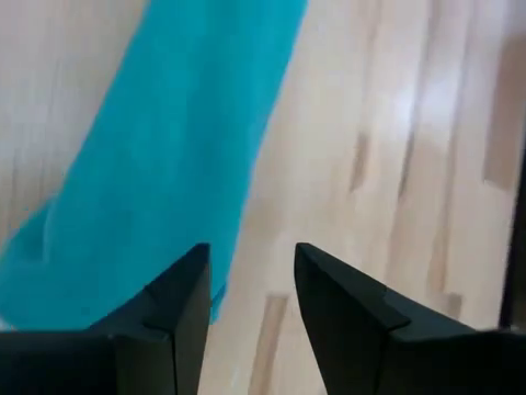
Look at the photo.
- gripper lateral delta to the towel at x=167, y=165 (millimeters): 38 left
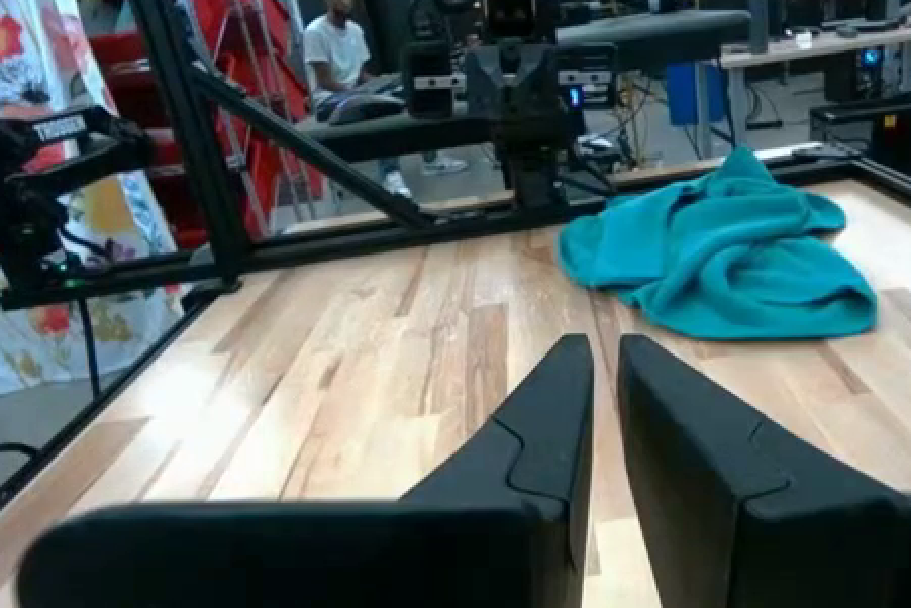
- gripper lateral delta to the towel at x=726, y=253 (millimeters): 125 right
